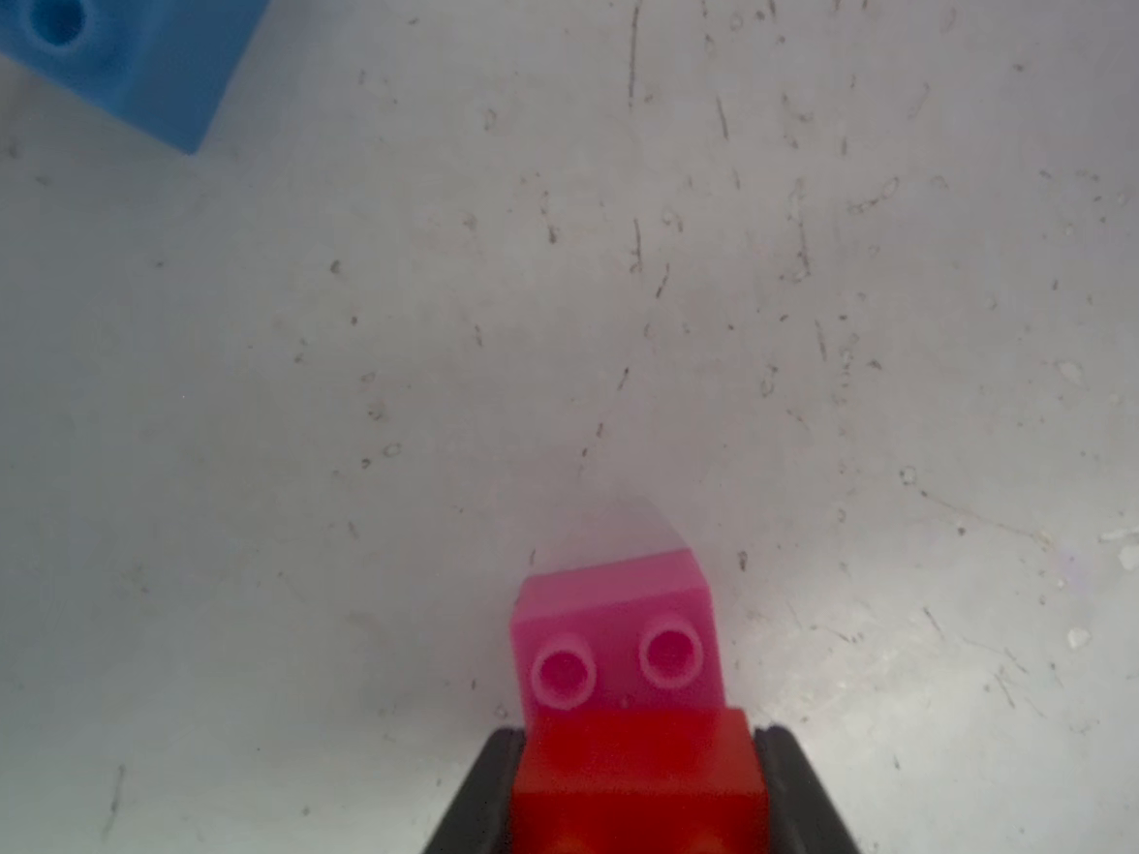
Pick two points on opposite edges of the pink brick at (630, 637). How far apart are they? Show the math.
Actual span ≈ 3.1 cm
Edges: (513, 653), (715, 626)
Span in the image = √((715 − 513)² + (653 − 626)²) = 204 px
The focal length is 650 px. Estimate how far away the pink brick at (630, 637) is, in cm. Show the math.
Depth = focal length × actual span ÷ span in the image = 650 × 3.1 ÷ 204 = 9.9 cm
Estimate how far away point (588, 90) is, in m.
0.114
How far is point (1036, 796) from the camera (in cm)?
12.5
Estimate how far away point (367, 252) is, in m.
0.113
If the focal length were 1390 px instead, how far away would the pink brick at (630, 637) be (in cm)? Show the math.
Depth = focal length × actual span ÷ span in the image = 1390 × 3.1 ÷ 204 = 21.1 cm
